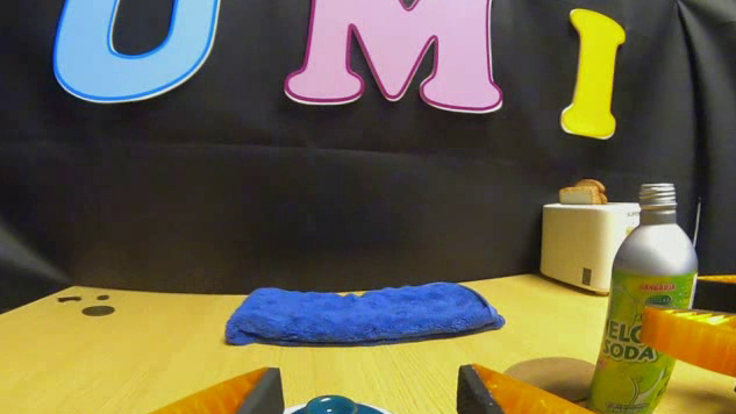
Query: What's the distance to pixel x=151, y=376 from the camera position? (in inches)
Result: 10.6
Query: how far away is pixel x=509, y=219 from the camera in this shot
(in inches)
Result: 23.7
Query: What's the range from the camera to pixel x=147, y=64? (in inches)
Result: 17.7
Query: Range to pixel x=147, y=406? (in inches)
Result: 8.6
